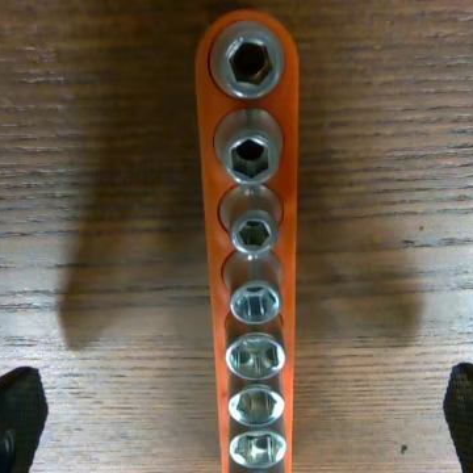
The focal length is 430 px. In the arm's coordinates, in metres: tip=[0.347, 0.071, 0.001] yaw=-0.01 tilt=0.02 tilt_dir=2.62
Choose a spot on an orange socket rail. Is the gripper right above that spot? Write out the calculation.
Orange socket rail: pixel (248, 44)
Going straight down, the gripper lands at: (244, 388)
Gap right in the picture ~ 0.000 m
Gap up in the picture ~ 0.070 m
Picture right, in the arm's axes = (cos(yaw), sin(yaw)) = (cos(-0.01), sin(-0.01)) = (1.000, -0.010)
Picture up, in the arm's axes = (-sin(yaw), cos(yaw)) = (0.010, 1.000)
Move = gap right * picture right + gap up * picture up = 0.000 * (1.000, -0.010) + 0.070 * (0.010, 1.000) = (0.001, 0.070) m
Target = tip + move = (0.347, 0.071) + (0.001, 0.070) = (0.348, 0.141) m
Distance to move = sqrt(0.001**2 + 0.070**2) = 0.070 m
Lined up (within 0.02 m)? 0.070 >= 0.02, so no
